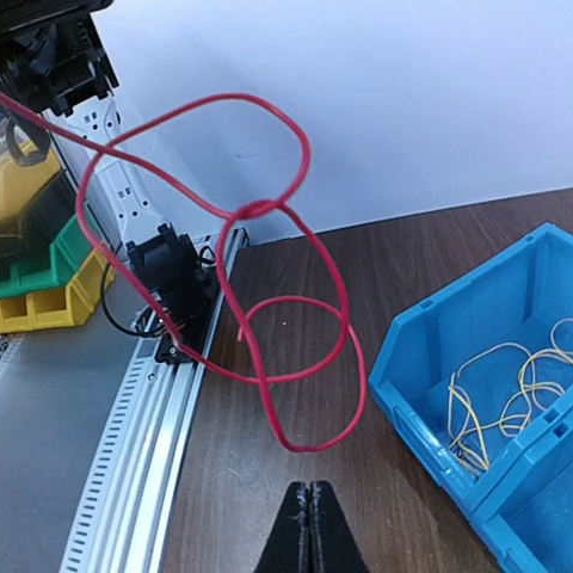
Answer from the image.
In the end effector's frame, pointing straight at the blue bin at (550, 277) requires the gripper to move down.
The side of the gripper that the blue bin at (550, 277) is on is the right.
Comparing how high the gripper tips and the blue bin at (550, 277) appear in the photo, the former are lower.
